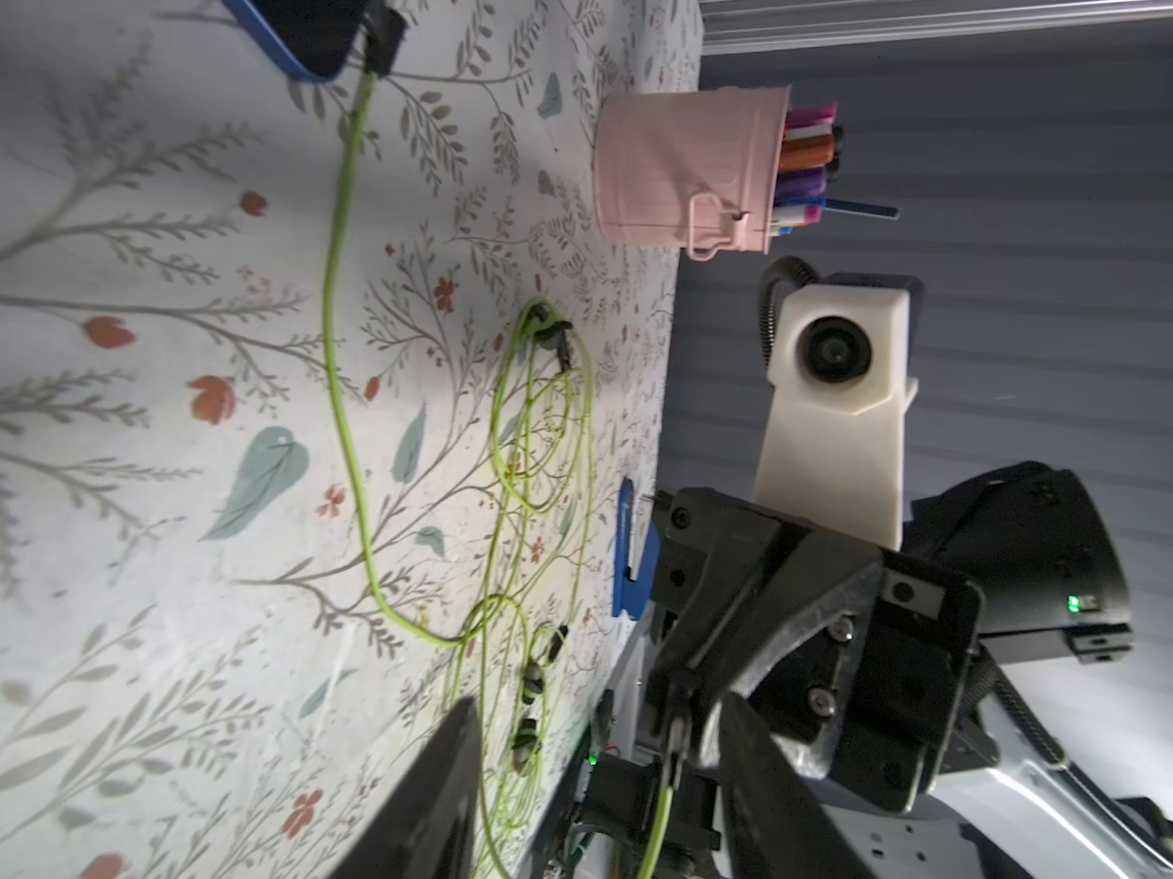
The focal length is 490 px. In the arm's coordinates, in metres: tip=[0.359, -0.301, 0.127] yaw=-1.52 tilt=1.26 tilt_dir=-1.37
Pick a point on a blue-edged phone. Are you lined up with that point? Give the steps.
Blue-edged phone: at (304, 31)
Spot straight below the gripper: (204, 607)
Offset right in the picture ≈ 0.048 m
Offset up in the picture ≈ 0.129 m
Picture right, in the arm's axes = (cos(yaw), sin(yaw)) = (cos(-1.52), sin(-1.52)) = (0.051, -0.999)
Picture up, in the arm's axes = (-sin(yaw), cos(yaw)) = (0.999, 0.051)
Move = offset right × picture right + offset up × picture up = 0.048 × (0.051, -0.999) + 0.129 × (0.999, 0.051) = (0.131, -0.041) m
Goal = tip + move = (0.359, -0.301) + (0.131, -0.041) = (0.490, -0.342) m
Length of the move = √(0.131² + (-0.041)²) = 0.137 m
Lined up (within 0.02 m)? 0.137 ≥ 0.02, so no
